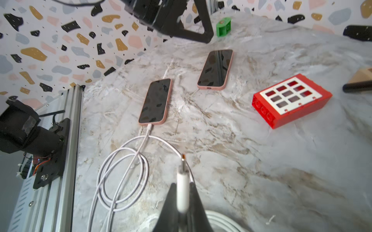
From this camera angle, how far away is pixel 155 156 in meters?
0.275

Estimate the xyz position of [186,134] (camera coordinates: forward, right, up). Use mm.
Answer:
(283, 6, -40)

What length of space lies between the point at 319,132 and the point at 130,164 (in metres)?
0.345

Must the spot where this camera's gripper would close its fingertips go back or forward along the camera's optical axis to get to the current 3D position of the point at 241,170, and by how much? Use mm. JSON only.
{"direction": "forward", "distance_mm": 122}

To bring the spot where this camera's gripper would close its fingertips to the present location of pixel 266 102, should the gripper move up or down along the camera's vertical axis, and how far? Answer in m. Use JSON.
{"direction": "up", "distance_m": 0.072}

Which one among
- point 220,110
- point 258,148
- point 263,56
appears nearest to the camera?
point 258,148

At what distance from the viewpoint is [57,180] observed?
315 millimetres

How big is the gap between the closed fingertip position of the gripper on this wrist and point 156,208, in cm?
16.6

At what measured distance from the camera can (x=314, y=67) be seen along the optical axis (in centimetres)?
28.8

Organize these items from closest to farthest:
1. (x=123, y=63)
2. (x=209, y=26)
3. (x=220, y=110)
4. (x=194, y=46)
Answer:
(x=209, y=26)
(x=220, y=110)
(x=194, y=46)
(x=123, y=63)

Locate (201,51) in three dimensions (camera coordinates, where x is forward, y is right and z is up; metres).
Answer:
(0.448, 0.061, 0.205)

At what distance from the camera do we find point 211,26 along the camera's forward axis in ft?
0.569

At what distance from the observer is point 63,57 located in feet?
1.679

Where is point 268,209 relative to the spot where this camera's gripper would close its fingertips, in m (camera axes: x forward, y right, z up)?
(0.086, 0.118, -0.072)

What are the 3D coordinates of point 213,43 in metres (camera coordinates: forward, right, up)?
(0.457, 0.104, 0.235)

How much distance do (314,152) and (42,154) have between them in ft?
1.939

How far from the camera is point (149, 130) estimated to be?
1.026 feet

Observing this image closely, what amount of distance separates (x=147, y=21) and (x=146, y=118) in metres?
0.220

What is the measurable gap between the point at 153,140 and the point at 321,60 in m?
0.415

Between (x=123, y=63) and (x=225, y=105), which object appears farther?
(x=123, y=63)

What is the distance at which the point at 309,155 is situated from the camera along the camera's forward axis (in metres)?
0.202

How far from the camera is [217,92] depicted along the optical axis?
0.325 m

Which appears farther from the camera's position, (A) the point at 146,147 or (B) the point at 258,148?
(A) the point at 146,147

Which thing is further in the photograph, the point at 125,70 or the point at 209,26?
the point at 125,70

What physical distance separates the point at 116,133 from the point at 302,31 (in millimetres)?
572

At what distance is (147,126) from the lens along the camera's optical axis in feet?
1.079

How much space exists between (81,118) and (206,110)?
1.344 ft
